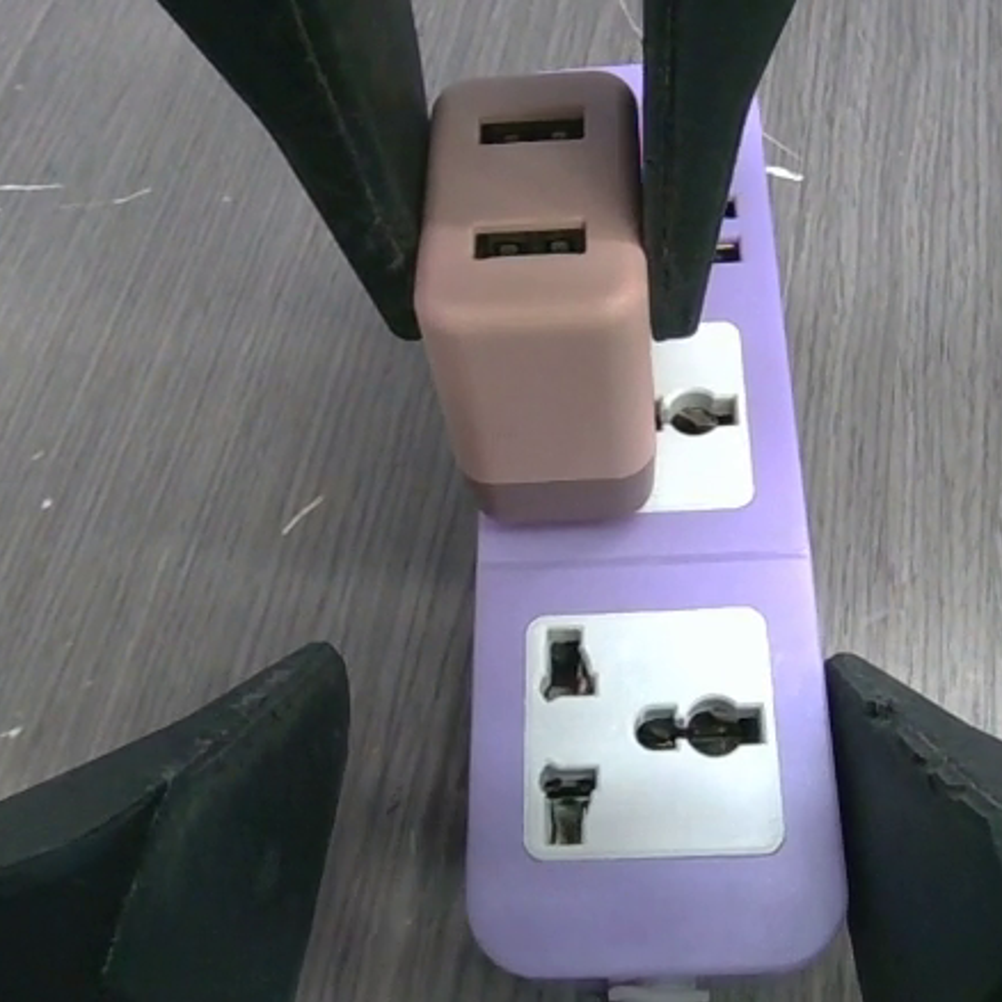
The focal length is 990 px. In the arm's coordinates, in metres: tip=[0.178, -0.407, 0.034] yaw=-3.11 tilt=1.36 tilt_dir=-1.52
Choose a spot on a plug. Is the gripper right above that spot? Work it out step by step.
Plug: pixel (534, 275)
Where the gripper would land: (580, 673)
Error right in the picture ≈ 0.001 m
Error up in the picture ≈ 0.022 m
Picture right, in the arm's axes = (cos(yaw), sin(yaw)) = (cos(-3.11), sin(-3.11)) = (-1.000, -0.032)
Picture up, in the arm's axes = (-sin(yaw), cos(yaw)) = (0.032, -1.000)
Move = error right × picture right + error up × picture up = 0.001 × (-1.000, -0.032) + 0.022 × (0.032, -1.000) = (0.000, -0.022) m
New position = tip + move = (0.178, -0.407) + (0.000, -0.022) = (0.178, -0.429) m
Length of the move = √(0.000² + (-0.022)²) = 0.022 m
Lined up (within 0.02 m)? 0.022 ≥ 0.02, so no
